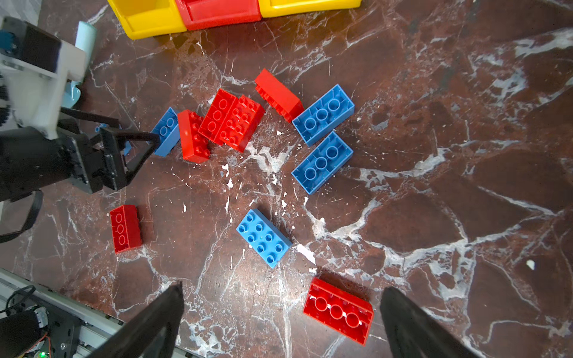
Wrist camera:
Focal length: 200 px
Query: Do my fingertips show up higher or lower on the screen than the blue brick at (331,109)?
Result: lower
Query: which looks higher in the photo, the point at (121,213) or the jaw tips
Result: the point at (121,213)
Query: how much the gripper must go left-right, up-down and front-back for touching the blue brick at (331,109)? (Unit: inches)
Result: 2.2 in right, 2.1 in up and 6.9 in forward
